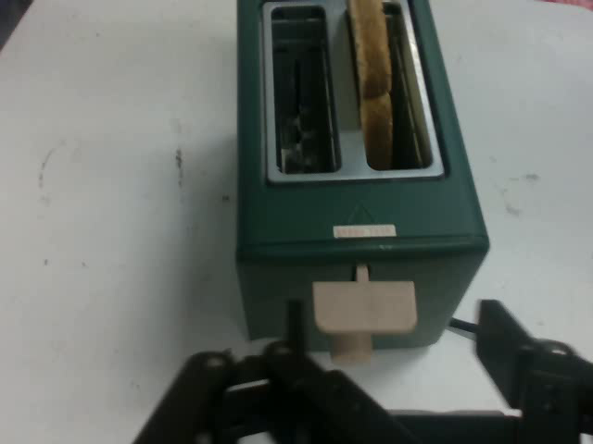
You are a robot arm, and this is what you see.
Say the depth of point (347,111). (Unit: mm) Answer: Roughly 320 mm from the viewpoint.
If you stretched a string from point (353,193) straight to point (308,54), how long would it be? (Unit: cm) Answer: They're about 15 cm apart.
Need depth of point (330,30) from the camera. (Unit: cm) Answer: 35 cm or so.
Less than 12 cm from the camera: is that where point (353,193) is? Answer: no
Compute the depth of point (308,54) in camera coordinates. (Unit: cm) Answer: Depth: 39 cm.
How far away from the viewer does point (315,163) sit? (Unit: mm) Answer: It's 398 mm away.
